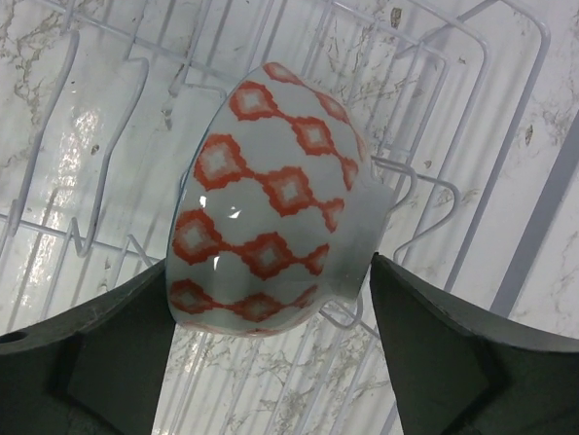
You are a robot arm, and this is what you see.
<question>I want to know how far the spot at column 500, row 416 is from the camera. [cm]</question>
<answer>6.4 centimeters</answer>
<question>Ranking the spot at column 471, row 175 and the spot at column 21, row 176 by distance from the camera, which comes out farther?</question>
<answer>the spot at column 471, row 175</answer>
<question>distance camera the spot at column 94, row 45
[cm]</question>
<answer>20.6 centimeters</answer>
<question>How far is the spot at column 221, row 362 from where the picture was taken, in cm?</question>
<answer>25.7 centimeters</answer>
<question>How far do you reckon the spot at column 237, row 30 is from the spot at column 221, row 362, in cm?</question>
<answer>21.2 centimeters</answer>
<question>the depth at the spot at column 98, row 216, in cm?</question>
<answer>22.4 centimeters</answer>
